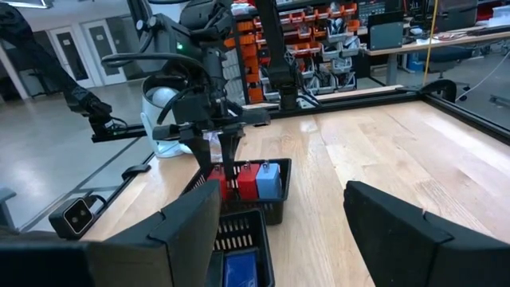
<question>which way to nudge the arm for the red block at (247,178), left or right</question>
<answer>left</answer>
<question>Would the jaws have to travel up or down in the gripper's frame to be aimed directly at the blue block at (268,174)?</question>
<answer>down</answer>
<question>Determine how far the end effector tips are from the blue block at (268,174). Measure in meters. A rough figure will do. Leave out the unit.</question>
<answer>0.27</answer>
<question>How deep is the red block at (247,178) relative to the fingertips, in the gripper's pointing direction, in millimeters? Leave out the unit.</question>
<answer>240</answer>
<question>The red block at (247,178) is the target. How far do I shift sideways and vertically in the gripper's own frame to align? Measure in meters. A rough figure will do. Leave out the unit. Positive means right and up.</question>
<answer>(-0.02, -0.12)</answer>
